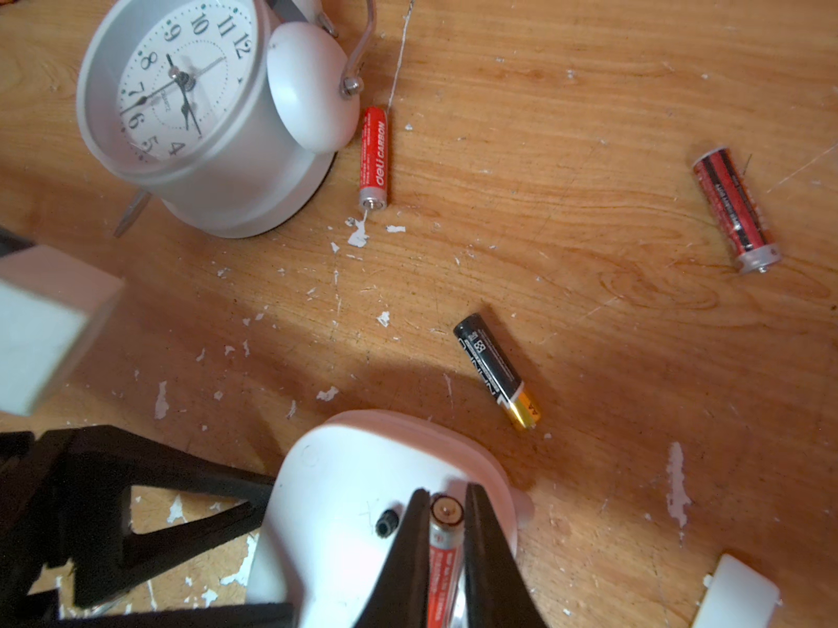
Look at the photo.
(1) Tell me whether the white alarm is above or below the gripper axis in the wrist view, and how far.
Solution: Shift 9.6 cm up to line up.
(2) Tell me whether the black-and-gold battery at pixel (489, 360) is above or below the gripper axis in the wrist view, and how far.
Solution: Shift 0.4 cm up to line up.
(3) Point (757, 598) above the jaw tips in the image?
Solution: No.
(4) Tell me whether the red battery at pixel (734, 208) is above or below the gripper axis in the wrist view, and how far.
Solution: Shift 5.9 cm up to line up.
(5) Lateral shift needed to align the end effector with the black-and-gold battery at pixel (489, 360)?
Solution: That's 1.6 cm right.
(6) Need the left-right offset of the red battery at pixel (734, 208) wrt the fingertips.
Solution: 10.9 cm right or so.
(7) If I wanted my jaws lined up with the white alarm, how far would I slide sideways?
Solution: My estimate is 10.8 cm left.
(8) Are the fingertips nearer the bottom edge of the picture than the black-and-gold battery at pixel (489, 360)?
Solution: Yes.
